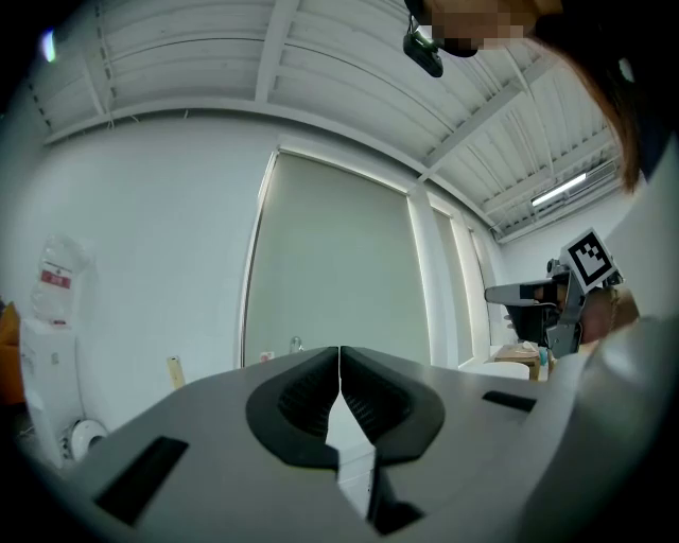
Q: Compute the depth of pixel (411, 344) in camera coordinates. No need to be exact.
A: About 50 inches from the camera.
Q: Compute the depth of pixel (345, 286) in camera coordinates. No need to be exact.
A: About 46 inches from the camera.
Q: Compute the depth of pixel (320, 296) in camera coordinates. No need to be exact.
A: About 42 inches from the camera.
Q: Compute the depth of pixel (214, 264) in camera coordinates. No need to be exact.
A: About 28 inches from the camera.
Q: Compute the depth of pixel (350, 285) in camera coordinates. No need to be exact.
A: About 47 inches from the camera.
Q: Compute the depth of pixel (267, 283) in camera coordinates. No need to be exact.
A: About 37 inches from the camera.
